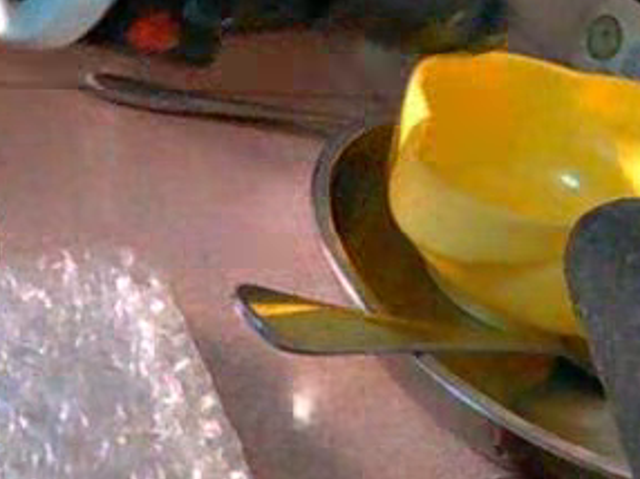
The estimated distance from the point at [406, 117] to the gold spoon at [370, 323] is 63 mm.
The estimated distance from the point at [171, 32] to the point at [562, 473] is 146 mm.
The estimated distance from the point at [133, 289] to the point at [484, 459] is 102 mm.
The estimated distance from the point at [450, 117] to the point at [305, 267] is 65 mm.
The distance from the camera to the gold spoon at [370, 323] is 222 mm.
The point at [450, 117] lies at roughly 283 mm from the camera.
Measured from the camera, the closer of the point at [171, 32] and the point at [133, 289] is the point at [171, 32].
